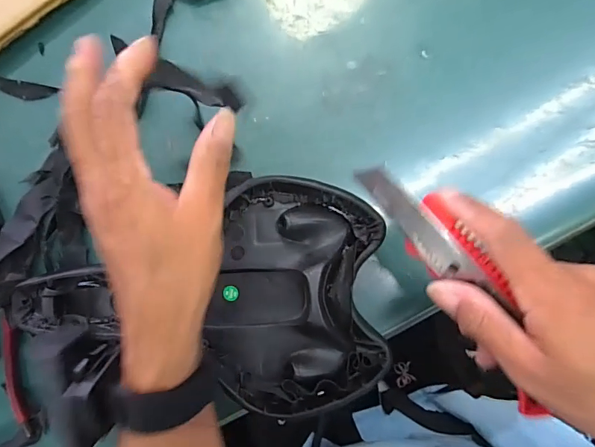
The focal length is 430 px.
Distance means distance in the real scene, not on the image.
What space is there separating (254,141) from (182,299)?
169 mm

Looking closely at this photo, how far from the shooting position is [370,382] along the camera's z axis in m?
0.273

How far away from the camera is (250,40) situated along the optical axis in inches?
13.45

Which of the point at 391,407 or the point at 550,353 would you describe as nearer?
the point at 550,353

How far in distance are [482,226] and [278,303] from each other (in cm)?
13.0

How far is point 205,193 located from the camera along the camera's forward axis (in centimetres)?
20.7

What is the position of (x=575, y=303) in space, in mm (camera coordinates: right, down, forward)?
(118, 36, 204)

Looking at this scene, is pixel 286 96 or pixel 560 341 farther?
pixel 286 96

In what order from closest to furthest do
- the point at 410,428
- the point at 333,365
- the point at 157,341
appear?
the point at 157,341 < the point at 333,365 < the point at 410,428

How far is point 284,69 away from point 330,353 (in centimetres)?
21.2

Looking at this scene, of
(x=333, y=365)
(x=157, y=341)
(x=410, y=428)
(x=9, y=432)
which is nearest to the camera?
(x=157, y=341)

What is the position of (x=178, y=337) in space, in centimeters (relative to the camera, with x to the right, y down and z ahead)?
(-5.8, 5.5, 19.6)

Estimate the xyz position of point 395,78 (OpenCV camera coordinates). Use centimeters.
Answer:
(6.7, -10.3, 33.6)

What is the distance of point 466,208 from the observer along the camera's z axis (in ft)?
0.781

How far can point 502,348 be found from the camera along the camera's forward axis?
0.217 m

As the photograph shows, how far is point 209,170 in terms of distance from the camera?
21.0cm

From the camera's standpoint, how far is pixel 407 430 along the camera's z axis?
456 mm

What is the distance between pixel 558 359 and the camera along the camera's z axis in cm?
20.3

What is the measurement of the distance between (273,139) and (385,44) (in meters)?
0.105

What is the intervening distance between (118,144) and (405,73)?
22.5 cm

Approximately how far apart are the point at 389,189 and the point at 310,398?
14.2 centimetres

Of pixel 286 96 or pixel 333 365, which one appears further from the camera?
pixel 286 96

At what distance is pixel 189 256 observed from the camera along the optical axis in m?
0.196
